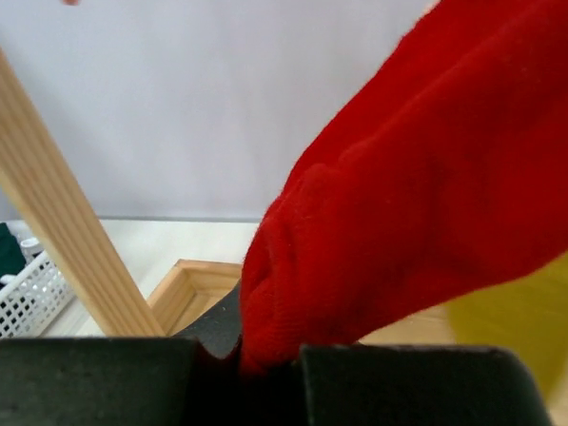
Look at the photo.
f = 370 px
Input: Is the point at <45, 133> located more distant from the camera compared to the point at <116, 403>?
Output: Yes
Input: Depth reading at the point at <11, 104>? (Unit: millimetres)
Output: The estimated depth of the point at <11, 104> from the camera is 251 mm.
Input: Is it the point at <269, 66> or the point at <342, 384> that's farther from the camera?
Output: Of the two, the point at <269, 66> and the point at <342, 384>, the farther is the point at <269, 66>.
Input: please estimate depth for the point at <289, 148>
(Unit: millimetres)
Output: The point at <289, 148> is at a depth of 546 mm.
